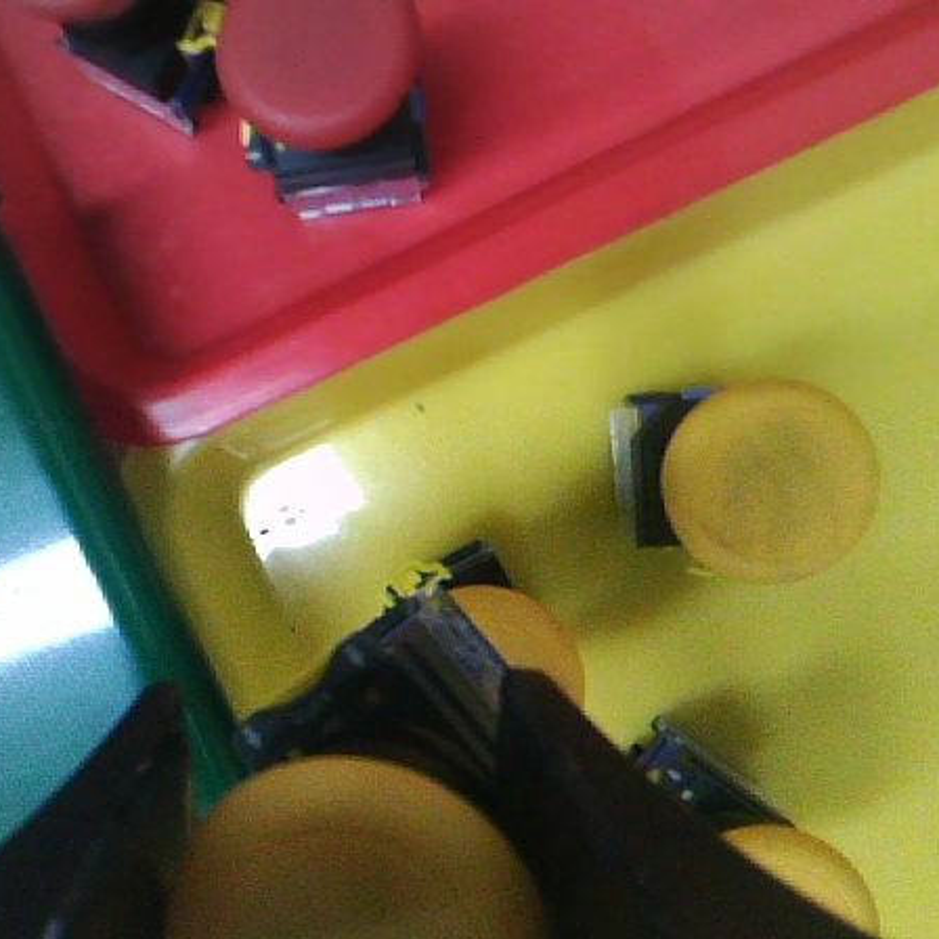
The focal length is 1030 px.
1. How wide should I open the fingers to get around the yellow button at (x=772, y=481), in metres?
0.037
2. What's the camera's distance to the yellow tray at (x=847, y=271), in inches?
10.1
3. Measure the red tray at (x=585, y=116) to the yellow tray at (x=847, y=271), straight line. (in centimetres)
7.5
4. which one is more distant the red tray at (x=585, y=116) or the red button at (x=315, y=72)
red tray
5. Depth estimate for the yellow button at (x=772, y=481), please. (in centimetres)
18.7
